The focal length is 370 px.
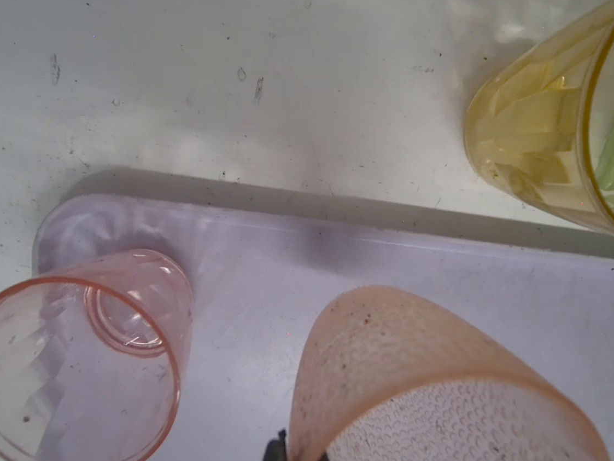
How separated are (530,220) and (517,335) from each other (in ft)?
0.212

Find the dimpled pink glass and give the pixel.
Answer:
(451,438)

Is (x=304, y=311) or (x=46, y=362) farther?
(x=304, y=311)

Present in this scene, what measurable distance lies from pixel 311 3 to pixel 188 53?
64 mm

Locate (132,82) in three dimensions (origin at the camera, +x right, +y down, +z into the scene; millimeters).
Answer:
(-86, -67, 180)

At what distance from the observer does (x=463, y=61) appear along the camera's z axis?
19.5 cm

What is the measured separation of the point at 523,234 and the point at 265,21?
0.176 m

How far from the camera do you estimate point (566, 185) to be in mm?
129

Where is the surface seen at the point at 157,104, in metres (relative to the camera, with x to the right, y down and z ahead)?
(-0.074, -0.058, 0.183)

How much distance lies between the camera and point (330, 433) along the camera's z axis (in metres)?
0.075

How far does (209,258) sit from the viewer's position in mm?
195

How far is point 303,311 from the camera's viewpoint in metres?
0.206

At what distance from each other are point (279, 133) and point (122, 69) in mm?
81

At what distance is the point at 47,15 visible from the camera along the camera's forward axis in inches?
6.74

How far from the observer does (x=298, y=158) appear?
194 mm

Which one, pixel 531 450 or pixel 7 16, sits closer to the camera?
pixel 531 450

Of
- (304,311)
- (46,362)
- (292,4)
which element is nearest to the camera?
(46,362)

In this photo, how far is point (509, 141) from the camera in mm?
153
